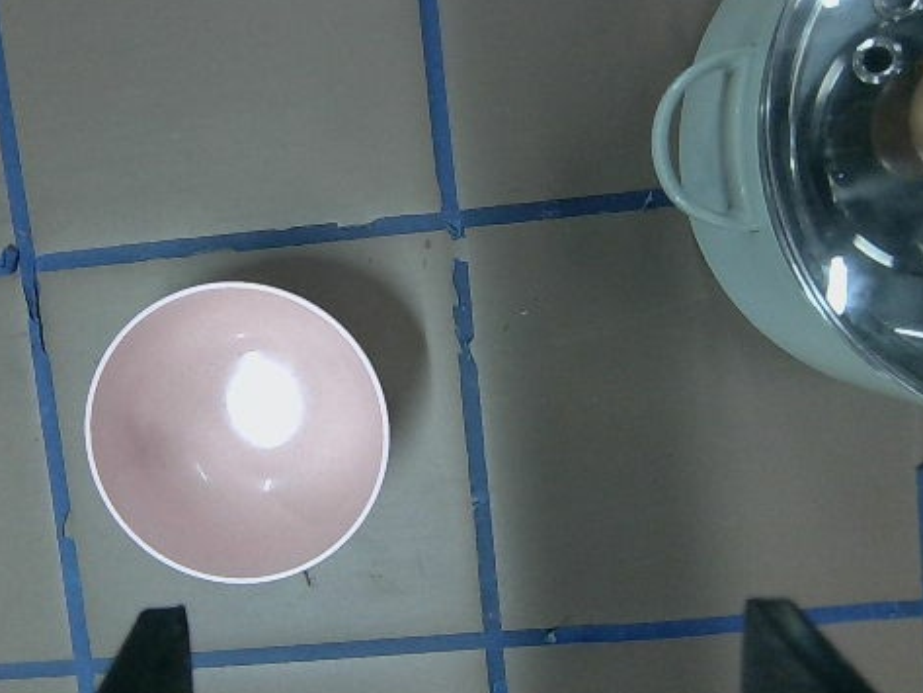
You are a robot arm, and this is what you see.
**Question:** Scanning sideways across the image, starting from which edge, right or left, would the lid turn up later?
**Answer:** Left

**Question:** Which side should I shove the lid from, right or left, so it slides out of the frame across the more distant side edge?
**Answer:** Right

